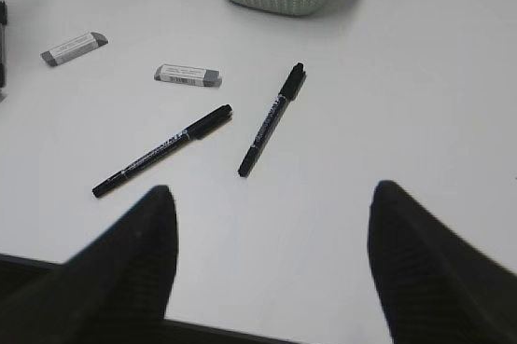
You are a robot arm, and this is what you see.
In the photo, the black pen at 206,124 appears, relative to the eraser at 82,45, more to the right.
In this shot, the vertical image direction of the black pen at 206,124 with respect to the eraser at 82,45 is down.
